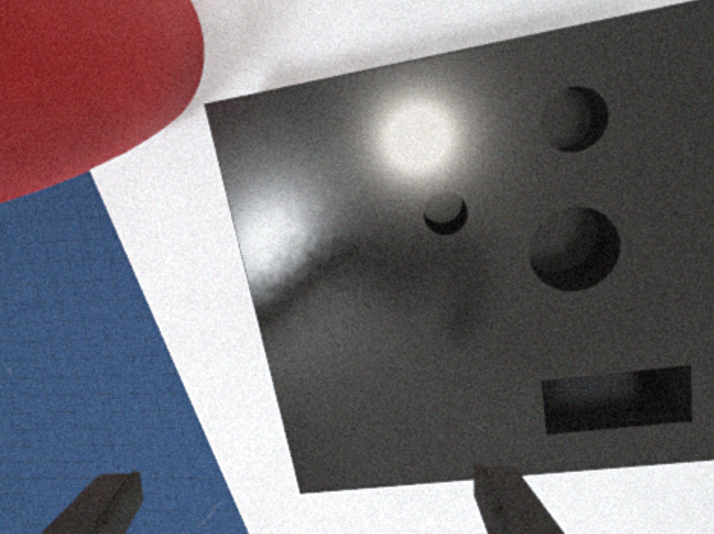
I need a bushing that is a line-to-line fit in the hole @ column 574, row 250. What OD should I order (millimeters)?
23 millimetres

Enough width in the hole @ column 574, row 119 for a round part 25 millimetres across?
No

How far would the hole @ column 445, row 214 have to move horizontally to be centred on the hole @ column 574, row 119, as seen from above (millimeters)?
39 millimetres

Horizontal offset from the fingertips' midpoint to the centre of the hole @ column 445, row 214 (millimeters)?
61 millimetres

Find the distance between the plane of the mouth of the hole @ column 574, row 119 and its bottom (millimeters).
13 millimetres

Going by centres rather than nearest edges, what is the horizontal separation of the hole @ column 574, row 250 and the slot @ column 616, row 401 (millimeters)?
47 millimetres

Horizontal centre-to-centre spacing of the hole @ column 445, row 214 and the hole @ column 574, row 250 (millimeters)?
36 millimetres

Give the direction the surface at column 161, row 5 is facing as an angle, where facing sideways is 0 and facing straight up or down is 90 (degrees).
7 degrees

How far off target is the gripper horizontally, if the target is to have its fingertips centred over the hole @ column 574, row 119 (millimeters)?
99 millimetres

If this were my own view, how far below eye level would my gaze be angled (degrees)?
73 degrees

